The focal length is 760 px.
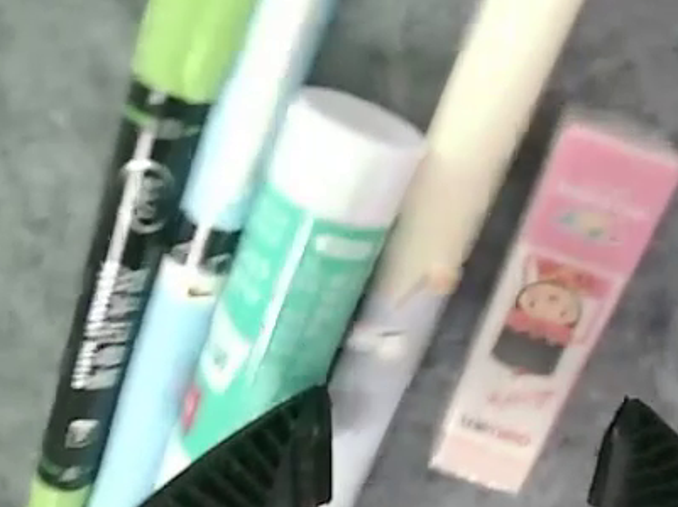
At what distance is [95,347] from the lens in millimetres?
127

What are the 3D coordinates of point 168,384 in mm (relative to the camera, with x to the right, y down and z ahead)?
(-28, 22, 127)

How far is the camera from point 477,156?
108 millimetres

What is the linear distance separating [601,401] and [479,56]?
0.211 ft

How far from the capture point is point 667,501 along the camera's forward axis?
0.096 m

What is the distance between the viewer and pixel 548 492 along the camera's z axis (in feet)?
0.455

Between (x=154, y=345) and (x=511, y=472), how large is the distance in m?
0.061

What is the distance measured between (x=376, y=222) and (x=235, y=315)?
0.026 meters

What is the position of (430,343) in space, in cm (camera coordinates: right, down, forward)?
(1.6, 1.6, 13.0)

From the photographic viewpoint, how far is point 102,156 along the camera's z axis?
4.86 inches

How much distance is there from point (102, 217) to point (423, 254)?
0.160ft

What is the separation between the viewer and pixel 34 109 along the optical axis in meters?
0.122

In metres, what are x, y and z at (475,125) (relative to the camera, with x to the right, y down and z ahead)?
(0.019, -0.018, 0.107)

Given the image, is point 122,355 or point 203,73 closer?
point 203,73

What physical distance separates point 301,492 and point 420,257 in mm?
39

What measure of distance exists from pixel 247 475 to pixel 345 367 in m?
0.027

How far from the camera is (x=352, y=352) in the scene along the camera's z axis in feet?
0.404

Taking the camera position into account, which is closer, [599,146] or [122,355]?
[599,146]

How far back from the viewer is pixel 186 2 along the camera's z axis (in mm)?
104

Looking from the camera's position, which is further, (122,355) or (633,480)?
(122,355)

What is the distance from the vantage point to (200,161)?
11.3cm
